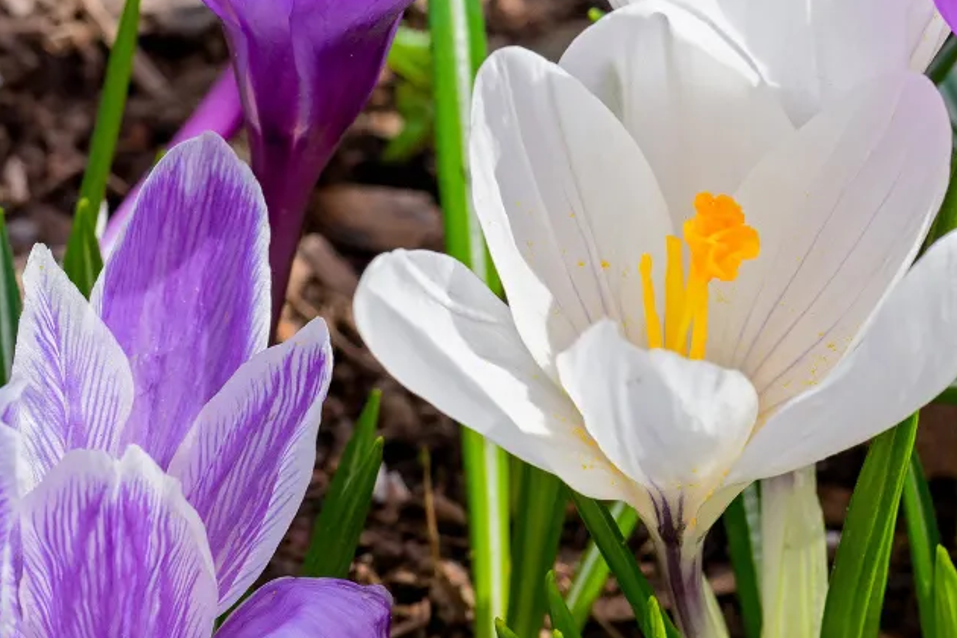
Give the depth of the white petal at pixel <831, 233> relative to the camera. It's about 12.1 inches away.
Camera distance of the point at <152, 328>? 12.4 inches or so.
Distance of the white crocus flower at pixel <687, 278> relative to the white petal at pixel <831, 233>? Best guess: 0.5 inches.
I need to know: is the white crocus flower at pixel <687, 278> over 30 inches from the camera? No.
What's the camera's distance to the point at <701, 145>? 12.2 inches from the camera.
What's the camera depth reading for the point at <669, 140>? It's roughly 12.2 inches from the lens.
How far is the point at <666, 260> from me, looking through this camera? The camera is 12.2 inches from the point at <666, 260>.
